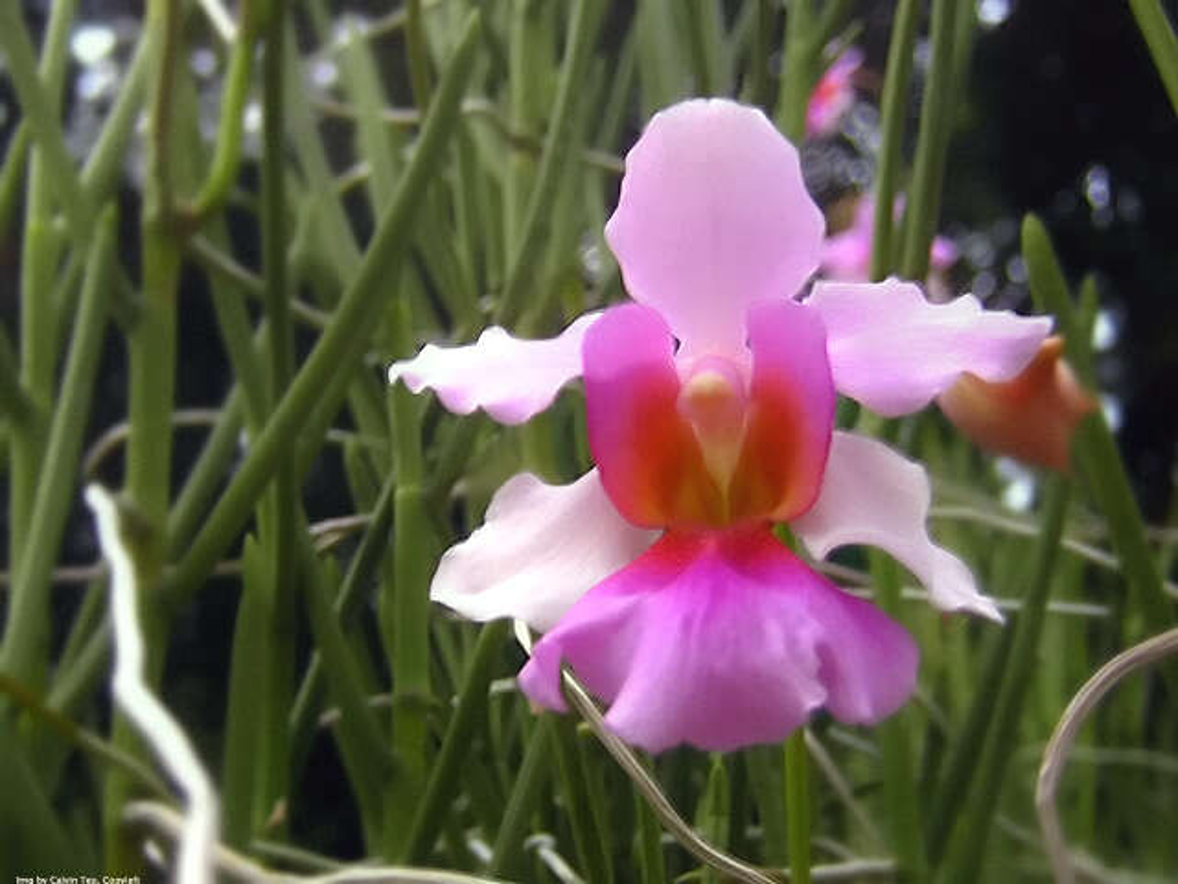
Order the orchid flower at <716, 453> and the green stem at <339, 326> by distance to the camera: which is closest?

the orchid flower

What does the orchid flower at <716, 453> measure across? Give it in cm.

6.0 cm

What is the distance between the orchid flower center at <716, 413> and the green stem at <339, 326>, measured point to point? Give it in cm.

6.4 cm

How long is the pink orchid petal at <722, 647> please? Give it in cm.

3.3 cm

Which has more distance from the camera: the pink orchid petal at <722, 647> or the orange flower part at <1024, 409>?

the orange flower part

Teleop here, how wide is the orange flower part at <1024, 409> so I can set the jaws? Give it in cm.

1.4 cm

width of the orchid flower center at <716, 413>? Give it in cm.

0.6 cm

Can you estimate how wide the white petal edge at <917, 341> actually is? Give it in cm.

1.2 cm

